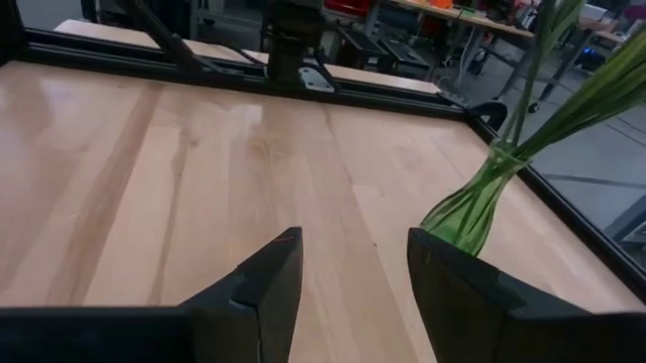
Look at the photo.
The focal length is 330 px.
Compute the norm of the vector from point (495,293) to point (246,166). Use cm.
33.4 cm
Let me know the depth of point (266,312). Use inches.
2.6 in
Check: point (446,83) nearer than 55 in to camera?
no
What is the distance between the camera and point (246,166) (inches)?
14.6 in
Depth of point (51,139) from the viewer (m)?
0.328 m
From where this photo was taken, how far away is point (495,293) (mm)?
64 mm
